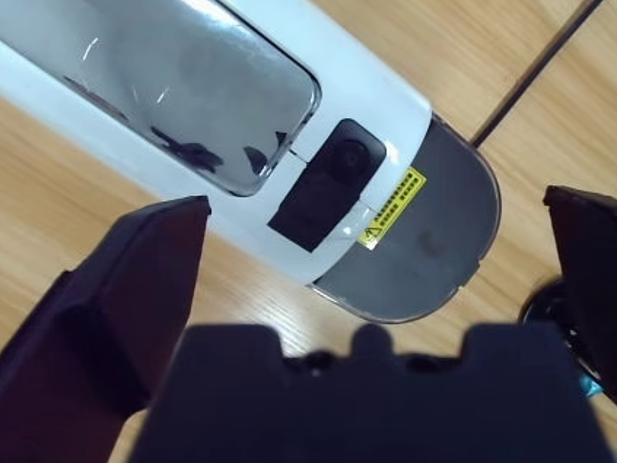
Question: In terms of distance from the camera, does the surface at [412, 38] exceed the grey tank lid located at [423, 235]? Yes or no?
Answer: Yes.

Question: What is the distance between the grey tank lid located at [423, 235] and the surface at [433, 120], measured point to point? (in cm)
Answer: Roughly 5.7 centimetres.

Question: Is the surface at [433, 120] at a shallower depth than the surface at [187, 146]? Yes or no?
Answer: No.

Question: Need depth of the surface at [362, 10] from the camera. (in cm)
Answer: Roughly 34.4 centimetres.

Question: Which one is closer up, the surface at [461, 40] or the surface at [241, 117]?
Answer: The surface at [241, 117].

